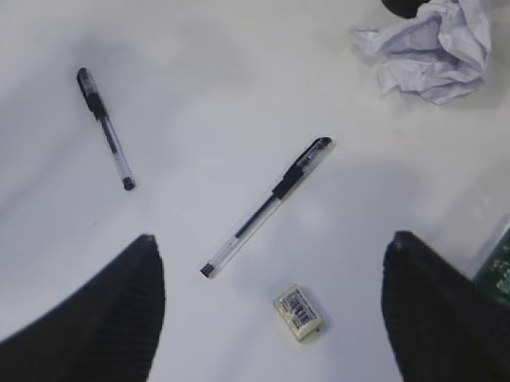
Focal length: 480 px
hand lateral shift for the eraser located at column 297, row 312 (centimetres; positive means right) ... 2.2
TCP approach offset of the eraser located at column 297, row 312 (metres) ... 0.156
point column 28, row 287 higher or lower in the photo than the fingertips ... lower
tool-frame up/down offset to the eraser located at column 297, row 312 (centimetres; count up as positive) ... -17.0
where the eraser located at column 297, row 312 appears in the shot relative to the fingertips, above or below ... below
